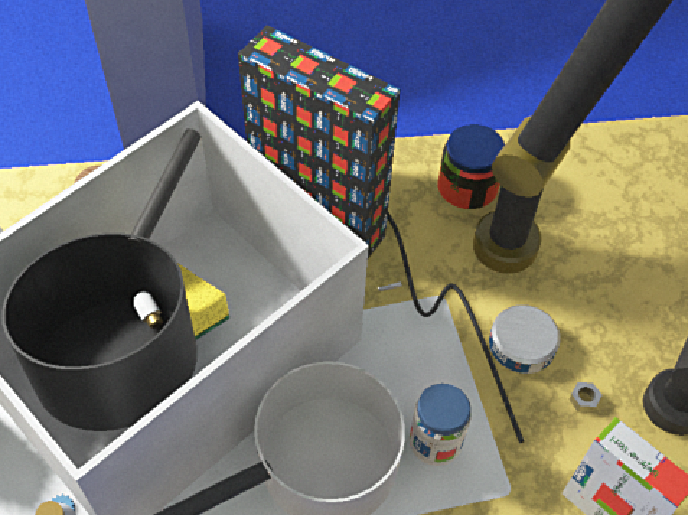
### Check whether the distance from the camera to the nut at <587, 390> is below 0.7 m.
A. No
B. Yes
A

### Determine whether the surface at <483, 374> is located at a distance greater than 1.8 m from the camera.
A. No
B. Yes
A

### How far into the scene is the pot at <104, 319>, counting from the camera?
A. 1.16 m
B. 0.54 m
A

### In terms of depth, which comes first from the camera: the surface at <81, 77> or the surface at <664, 326>?
A. the surface at <81, 77>
B. the surface at <664, 326>
B

### Does the surface at <110, 437> lie beyond 1.7 m of the camera?
A. Yes
B. No
B

### depth of the surface at <299, 175>
A. 1.25 m
B. 1.85 m
A

### camera to the surface at <20, 247> distance pls
A. 1.11 m
B. 0.73 m
A

